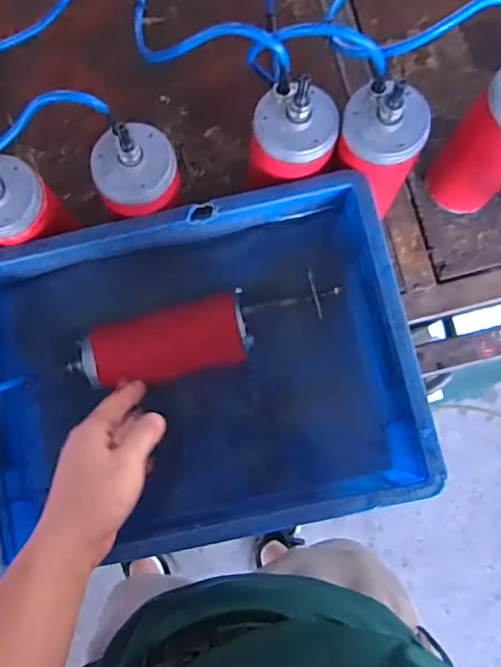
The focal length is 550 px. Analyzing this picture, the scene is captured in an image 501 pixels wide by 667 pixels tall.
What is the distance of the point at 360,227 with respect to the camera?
519 millimetres

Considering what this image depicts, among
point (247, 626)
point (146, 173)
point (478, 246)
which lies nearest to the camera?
point (247, 626)

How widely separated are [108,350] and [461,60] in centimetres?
52.9

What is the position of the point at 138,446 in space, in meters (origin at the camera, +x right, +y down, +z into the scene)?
(-0.091, 0.091, 0.434)

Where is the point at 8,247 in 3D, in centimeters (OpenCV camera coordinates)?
(-23.1, -8.1, 51.6)

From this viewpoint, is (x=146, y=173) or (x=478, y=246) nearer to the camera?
(x=146, y=173)

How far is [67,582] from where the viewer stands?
1.255ft

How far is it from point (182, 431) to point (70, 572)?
222 millimetres

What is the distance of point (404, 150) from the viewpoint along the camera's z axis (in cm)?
49.2

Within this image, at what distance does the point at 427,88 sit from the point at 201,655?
0.64 meters

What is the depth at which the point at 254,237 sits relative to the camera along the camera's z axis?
0.60 m

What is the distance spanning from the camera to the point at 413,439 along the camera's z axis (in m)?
0.49

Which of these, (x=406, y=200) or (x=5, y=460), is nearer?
(x=5, y=460)

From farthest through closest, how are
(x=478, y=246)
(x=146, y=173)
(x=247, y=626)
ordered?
1. (x=478, y=246)
2. (x=146, y=173)
3. (x=247, y=626)

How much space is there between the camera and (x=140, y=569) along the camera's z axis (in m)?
1.21

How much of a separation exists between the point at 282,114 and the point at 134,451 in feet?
1.02

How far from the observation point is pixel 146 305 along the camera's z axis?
586 millimetres

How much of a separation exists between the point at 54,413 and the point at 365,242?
0.35 meters

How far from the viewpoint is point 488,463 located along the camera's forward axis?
1362 millimetres

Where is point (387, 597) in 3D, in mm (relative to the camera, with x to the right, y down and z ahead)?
(138, 271, 566)

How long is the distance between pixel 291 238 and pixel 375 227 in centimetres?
11.7

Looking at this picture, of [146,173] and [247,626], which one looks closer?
[247,626]

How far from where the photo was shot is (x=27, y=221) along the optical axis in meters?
0.49
